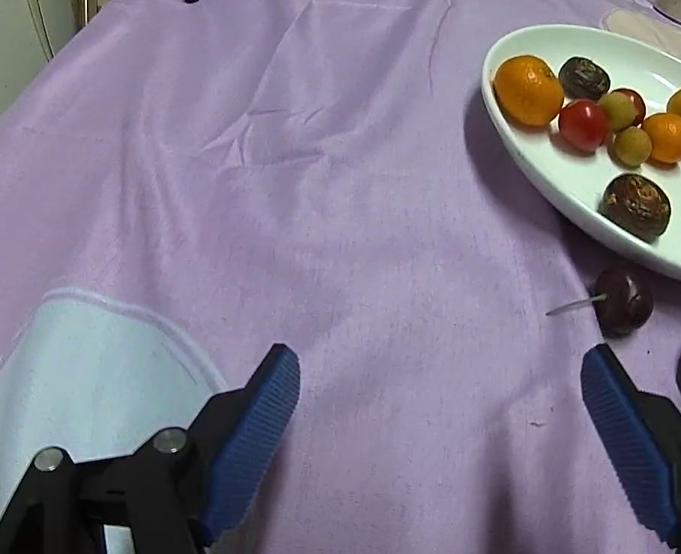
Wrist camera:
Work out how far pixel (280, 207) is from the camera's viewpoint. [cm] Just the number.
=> 22.4
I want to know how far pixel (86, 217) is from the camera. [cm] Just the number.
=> 22.2
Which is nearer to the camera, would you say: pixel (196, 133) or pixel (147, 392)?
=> pixel (147, 392)
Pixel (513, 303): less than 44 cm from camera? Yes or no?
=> Yes.
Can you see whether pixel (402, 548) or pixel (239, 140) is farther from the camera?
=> pixel (239, 140)
